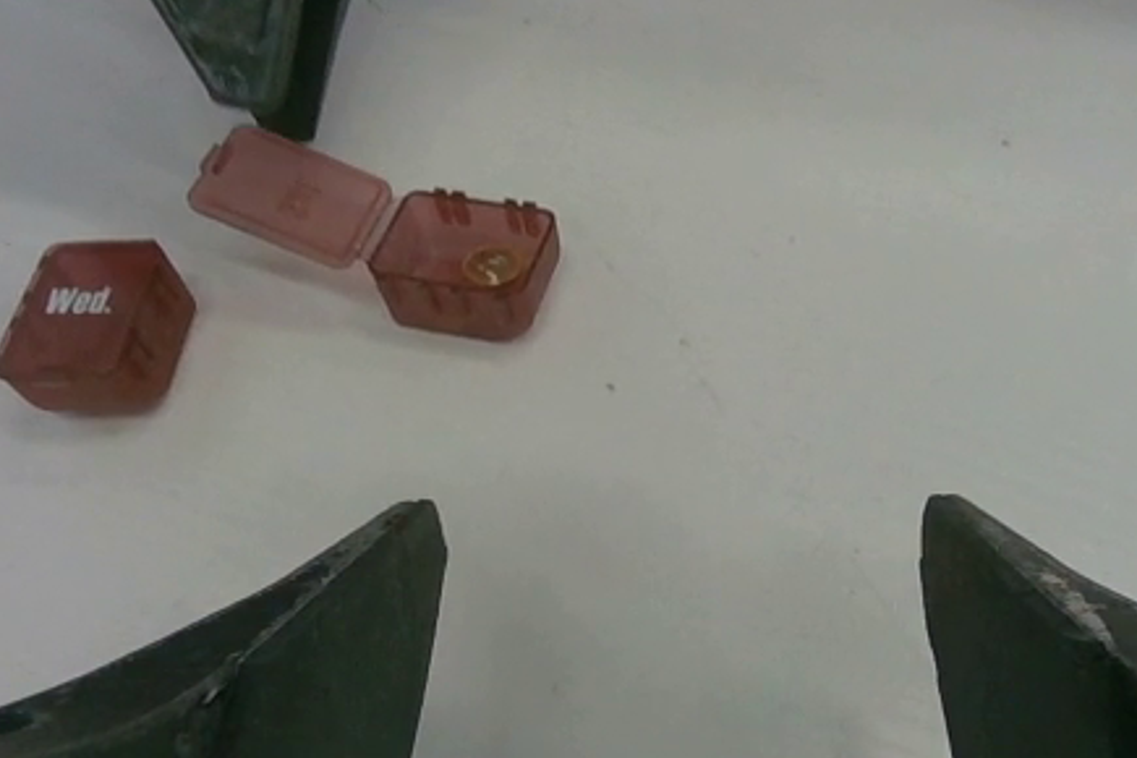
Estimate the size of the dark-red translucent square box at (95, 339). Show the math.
Physical size ~ 4.1 cm
Edge pixels: (63, 409), (142, 241)
Apparent size = sqrt((142 - 63)**2 + (409 - 241)**2) = 186 px
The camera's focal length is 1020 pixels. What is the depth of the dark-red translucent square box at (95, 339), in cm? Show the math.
Depth = focal length * physical size / apparent size = 1020 * 4.1 / 186 = 22.5 cm
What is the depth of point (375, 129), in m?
0.285
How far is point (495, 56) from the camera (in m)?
0.301
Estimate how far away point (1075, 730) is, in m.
0.090
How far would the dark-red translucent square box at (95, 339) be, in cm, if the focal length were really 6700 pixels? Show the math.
Depth = focal length * physical size / apparent size = 6700 * 4.1 / 186 = 147.7 cm
